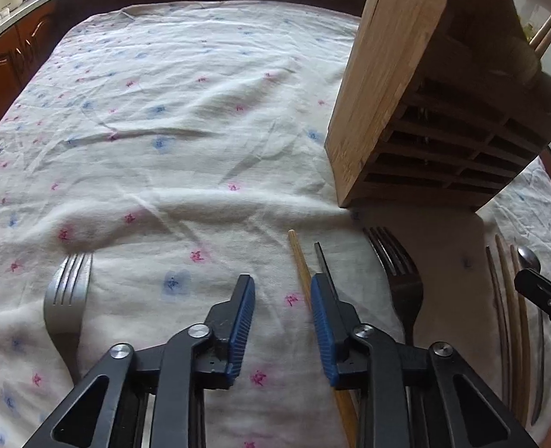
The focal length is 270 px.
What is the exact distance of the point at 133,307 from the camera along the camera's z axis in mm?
112

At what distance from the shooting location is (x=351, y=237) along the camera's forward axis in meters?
0.151

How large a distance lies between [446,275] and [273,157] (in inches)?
5.56

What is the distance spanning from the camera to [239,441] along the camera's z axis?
0.091m

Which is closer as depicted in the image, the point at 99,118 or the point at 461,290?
the point at 461,290

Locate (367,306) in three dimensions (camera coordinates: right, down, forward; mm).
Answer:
(49, 45, 132)

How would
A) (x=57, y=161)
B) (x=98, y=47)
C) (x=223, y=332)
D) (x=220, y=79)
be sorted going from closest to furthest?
(x=223, y=332) < (x=57, y=161) < (x=220, y=79) < (x=98, y=47)

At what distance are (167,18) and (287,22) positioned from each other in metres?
0.175

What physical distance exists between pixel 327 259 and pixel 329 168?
66mm

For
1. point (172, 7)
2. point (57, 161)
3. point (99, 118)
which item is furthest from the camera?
point (172, 7)

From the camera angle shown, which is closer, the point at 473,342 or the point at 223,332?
the point at 223,332

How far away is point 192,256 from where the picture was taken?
13.1 cm

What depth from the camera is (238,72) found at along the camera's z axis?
21.6 centimetres

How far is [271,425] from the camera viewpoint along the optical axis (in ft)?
0.318

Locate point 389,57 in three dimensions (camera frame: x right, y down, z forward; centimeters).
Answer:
(5.0, -7.3, 9.2)

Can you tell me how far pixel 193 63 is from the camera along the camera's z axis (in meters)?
0.216

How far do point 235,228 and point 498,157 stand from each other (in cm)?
17.0

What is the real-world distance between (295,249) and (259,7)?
0.377 m

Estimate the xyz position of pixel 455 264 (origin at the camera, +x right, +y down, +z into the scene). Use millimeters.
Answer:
(126, 29, 154)

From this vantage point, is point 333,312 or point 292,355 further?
point 292,355

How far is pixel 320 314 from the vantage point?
0.099 m

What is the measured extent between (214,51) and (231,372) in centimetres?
28.3

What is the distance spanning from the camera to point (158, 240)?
0.431ft
